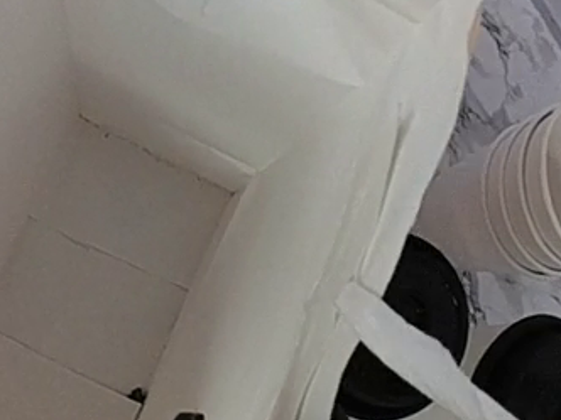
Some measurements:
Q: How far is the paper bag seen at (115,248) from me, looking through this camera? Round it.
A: about 0.32 m
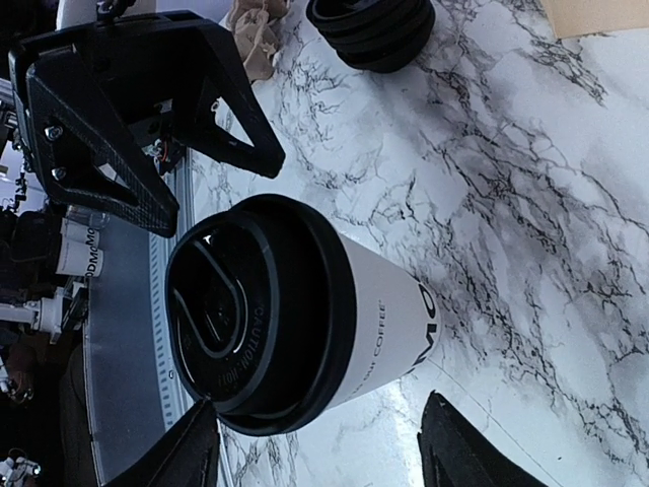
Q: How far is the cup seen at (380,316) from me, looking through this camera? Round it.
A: about 0.12 m
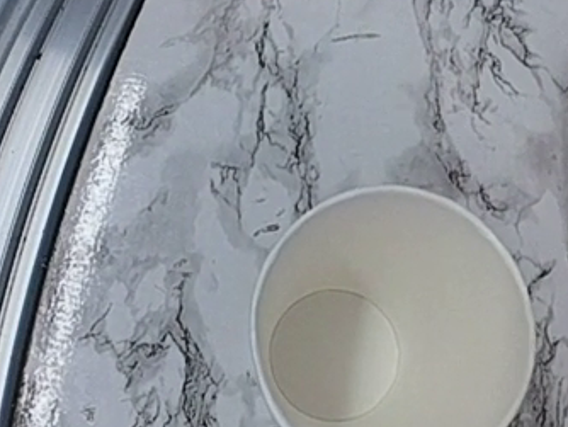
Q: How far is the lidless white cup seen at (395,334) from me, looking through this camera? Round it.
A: about 0.27 m
